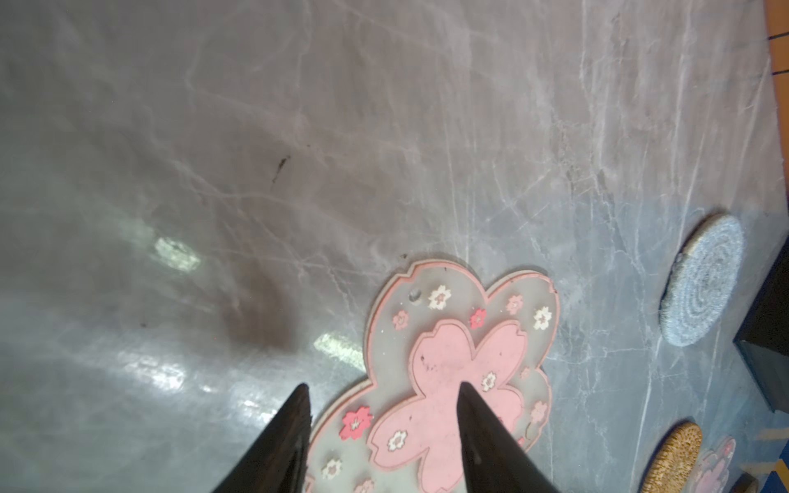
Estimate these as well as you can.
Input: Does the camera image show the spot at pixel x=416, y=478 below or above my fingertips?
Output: below
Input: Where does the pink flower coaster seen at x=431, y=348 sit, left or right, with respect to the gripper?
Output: right
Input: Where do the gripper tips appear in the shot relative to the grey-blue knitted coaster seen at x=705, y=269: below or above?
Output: below
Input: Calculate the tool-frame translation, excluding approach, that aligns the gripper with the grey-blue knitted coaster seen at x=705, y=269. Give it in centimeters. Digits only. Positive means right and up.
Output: (25.9, -3.0)
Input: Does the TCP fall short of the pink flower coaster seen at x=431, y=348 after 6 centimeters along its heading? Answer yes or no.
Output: no
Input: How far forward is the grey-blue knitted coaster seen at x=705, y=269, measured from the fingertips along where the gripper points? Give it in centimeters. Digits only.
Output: 12.4
